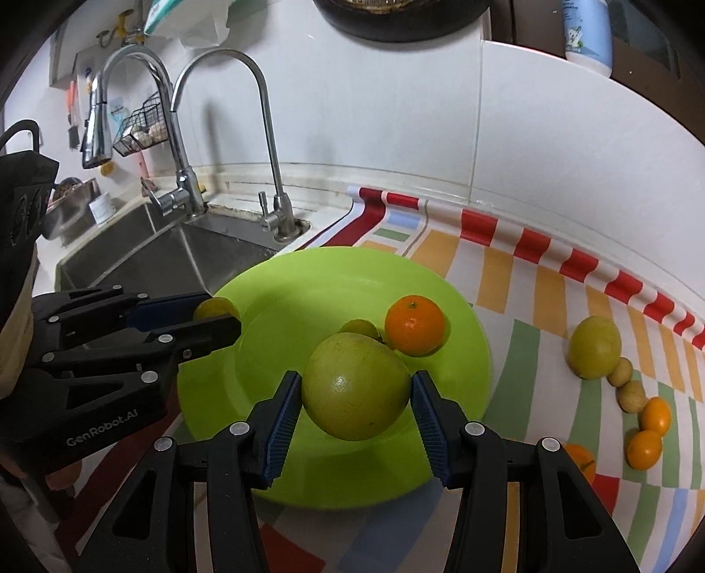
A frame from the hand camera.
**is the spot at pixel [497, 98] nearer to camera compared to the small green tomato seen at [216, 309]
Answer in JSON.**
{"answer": false}

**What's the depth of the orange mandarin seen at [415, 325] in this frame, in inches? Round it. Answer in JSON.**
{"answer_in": 7}

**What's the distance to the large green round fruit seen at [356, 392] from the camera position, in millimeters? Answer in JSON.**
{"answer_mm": 98}

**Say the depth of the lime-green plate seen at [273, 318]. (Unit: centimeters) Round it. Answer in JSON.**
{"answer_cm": 21}

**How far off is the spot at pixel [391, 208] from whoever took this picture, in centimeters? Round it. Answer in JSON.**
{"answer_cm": 34}

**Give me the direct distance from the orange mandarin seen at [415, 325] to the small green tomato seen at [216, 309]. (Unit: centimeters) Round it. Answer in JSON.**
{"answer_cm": 12}

